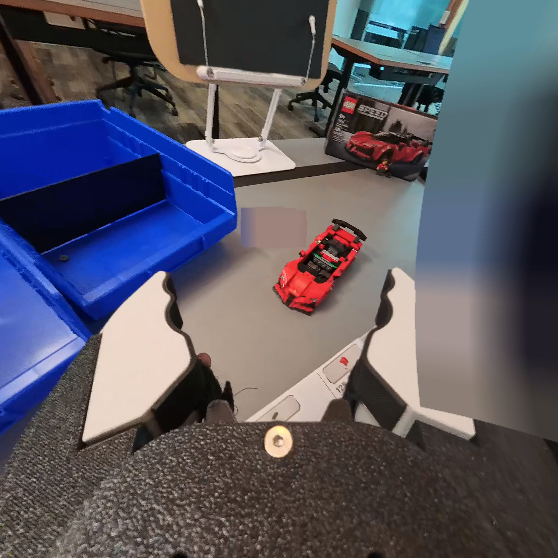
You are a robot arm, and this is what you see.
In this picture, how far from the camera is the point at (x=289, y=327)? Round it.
~30 centimeters.
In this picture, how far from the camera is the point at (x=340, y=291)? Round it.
~35 centimeters.
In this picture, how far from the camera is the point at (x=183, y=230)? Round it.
~36 centimeters.
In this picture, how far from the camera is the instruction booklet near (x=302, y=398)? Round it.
~25 centimeters.
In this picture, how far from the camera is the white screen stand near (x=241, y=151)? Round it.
~56 centimeters.
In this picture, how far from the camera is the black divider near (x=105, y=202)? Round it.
~32 centimeters.
